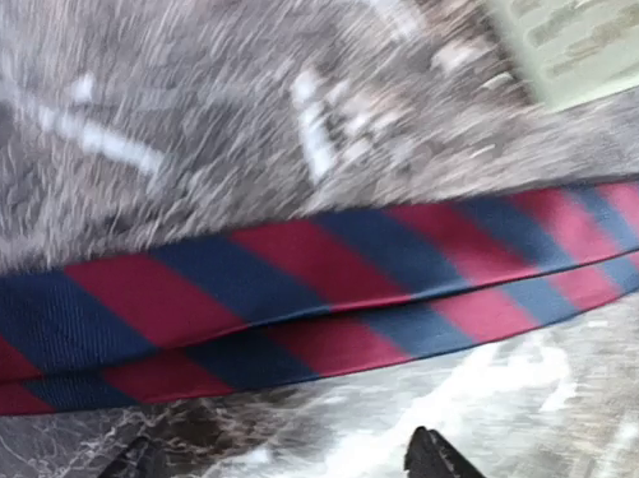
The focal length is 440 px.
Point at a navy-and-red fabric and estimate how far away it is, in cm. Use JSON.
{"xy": [352, 291], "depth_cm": 13.4}
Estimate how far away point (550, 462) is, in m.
0.148
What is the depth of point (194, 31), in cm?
14.9
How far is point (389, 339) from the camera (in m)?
0.137
